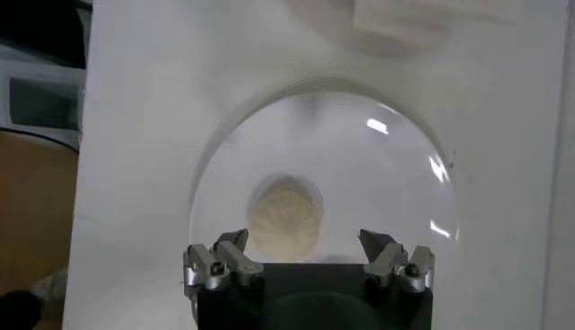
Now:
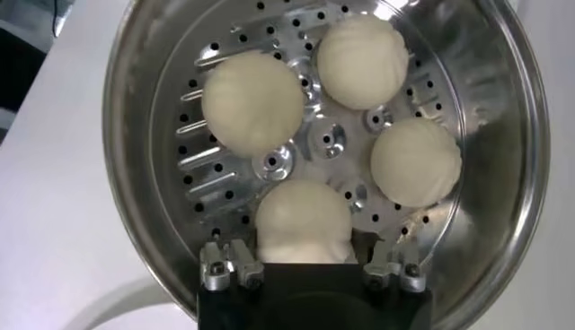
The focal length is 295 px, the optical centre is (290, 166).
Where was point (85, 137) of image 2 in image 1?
out of view
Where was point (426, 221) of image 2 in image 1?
out of view
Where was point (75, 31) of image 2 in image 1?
out of view
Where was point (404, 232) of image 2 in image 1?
out of view
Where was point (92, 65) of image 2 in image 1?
out of view
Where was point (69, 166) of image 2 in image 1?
out of view
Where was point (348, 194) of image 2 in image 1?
out of view
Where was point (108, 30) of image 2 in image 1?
out of view
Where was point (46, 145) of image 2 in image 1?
out of view
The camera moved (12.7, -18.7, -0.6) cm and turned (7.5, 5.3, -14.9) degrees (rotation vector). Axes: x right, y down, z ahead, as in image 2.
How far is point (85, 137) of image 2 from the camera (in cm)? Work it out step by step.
Match in image 1: out of view, so can't triangulate
Depth by eye ≈ 34.3 cm
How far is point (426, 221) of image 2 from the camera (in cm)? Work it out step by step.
Match in image 1: out of view, so can't triangulate
Depth by eye ≈ 26.5 cm
